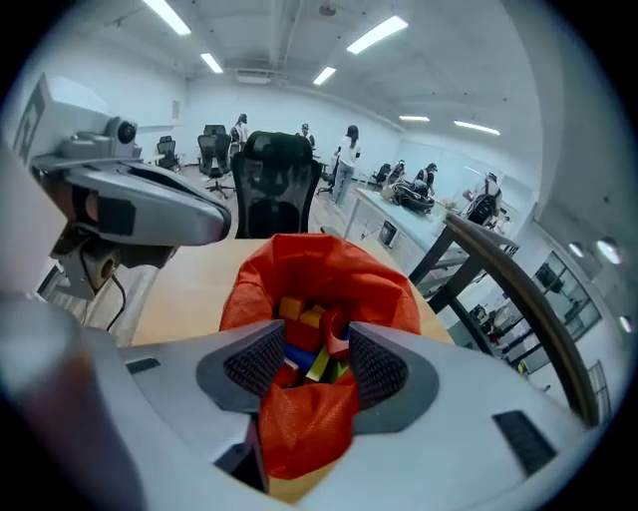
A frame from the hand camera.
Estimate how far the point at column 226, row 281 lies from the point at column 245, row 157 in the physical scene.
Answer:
About 0.69 meters.
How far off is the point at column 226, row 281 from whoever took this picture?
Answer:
About 0.35 meters.
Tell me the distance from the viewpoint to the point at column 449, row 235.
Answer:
About 0.44 meters.
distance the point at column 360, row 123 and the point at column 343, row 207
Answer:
About 3.54 meters.
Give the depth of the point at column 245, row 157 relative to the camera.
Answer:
About 0.69 meters.
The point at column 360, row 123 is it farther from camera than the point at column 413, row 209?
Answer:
Yes.
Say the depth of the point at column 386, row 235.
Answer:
About 2.16 meters.
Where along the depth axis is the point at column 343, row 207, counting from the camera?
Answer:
About 3.15 meters.
